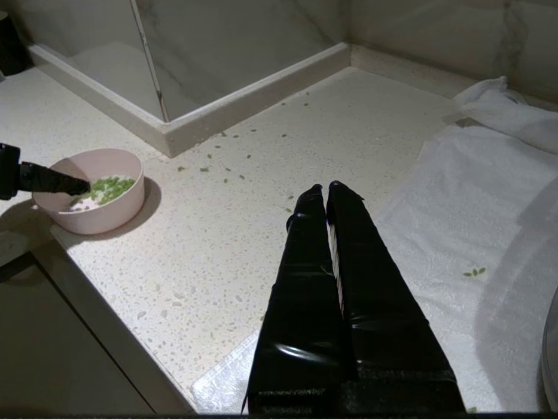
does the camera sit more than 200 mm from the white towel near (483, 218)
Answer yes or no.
Yes

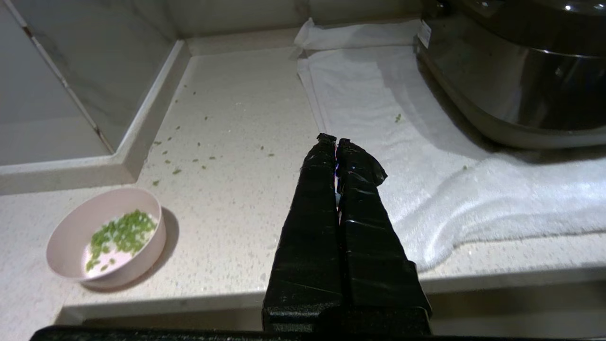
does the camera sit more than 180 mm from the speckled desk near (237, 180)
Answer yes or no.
Yes

